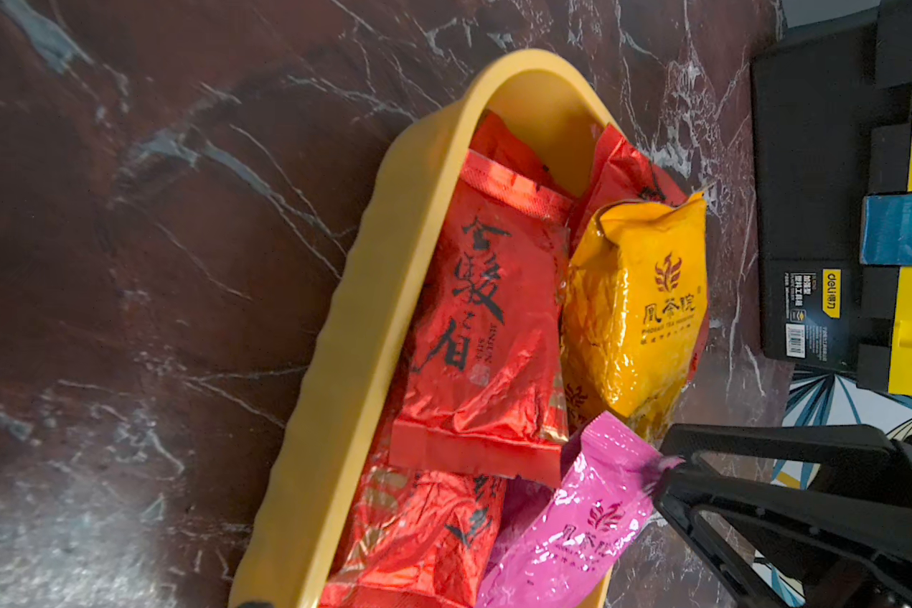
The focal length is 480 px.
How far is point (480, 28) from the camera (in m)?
0.224
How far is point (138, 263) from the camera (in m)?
0.141
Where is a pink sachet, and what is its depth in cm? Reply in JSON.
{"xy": [569, 530], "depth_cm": 17.1}
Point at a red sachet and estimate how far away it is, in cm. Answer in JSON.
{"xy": [483, 415], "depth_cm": 13.6}
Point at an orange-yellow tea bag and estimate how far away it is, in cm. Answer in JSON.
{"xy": [636, 272], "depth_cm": 15.8}
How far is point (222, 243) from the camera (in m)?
0.157
